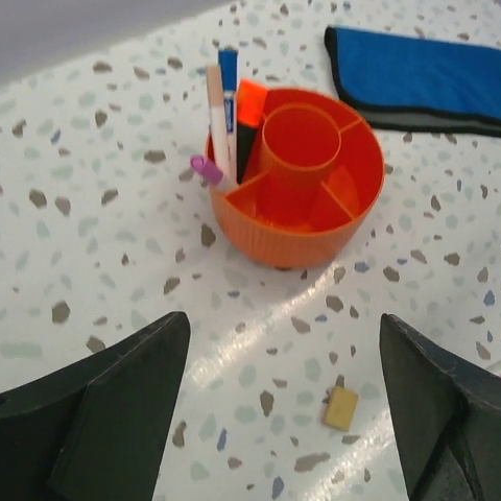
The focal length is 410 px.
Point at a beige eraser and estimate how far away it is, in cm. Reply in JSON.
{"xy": [341, 407], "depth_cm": 34.7}
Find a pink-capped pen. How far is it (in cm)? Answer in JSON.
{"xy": [205, 166], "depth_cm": 26.6}
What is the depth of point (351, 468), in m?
0.34
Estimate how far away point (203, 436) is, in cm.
32.7
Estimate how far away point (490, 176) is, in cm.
50.4
